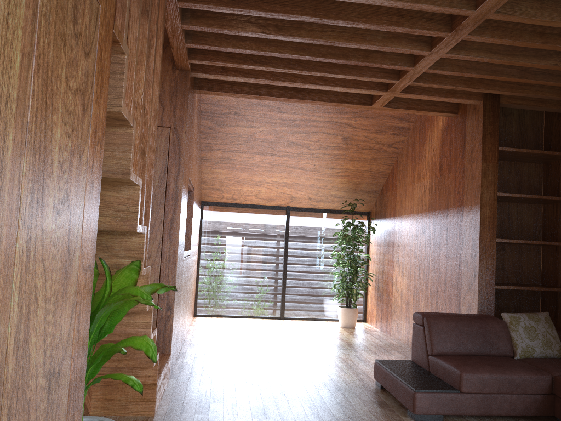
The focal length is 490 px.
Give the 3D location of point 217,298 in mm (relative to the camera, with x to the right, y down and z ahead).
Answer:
(-959, 1156, 6593)

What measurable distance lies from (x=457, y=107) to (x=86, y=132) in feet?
13.0

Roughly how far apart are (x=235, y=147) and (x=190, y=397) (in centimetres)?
326

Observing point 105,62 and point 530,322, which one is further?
point 530,322

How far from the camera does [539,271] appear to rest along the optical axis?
444cm

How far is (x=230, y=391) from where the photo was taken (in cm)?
332

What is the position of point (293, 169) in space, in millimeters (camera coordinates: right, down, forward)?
(62, -555, 6104)

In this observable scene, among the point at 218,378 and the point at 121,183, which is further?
the point at 218,378

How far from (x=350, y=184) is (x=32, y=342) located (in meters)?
5.70

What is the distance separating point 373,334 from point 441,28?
3.99 meters

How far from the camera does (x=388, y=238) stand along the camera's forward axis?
20.1 ft

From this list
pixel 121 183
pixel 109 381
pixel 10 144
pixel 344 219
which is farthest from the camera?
pixel 344 219

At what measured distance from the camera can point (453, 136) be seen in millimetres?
4495

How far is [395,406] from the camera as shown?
3.19 m

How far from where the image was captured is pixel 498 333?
138 inches

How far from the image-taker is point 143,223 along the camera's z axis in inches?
85.9

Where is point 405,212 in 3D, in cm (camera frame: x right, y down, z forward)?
(135, 0, 557)

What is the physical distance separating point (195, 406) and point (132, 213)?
164cm

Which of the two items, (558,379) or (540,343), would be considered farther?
(540,343)

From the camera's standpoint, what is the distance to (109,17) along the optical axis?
49.4 inches

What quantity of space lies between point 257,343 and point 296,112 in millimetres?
2491

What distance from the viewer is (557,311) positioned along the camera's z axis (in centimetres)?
420

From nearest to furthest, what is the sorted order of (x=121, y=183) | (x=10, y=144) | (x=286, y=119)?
(x=10, y=144) → (x=121, y=183) → (x=286, y=119)
